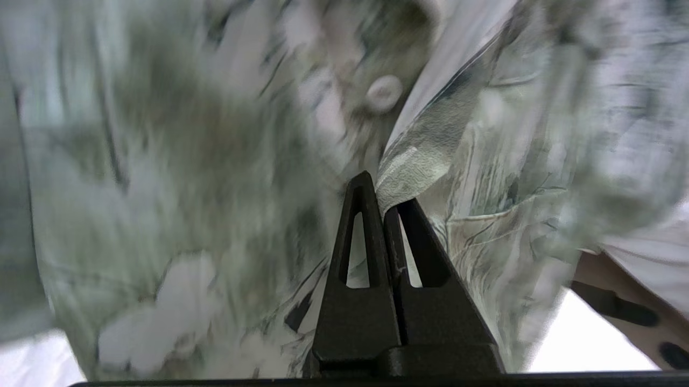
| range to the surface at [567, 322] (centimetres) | 58.1 |
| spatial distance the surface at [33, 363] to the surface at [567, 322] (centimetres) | 93.6 |
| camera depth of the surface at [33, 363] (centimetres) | 60.4 |
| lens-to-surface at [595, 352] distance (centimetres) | 53.9 |
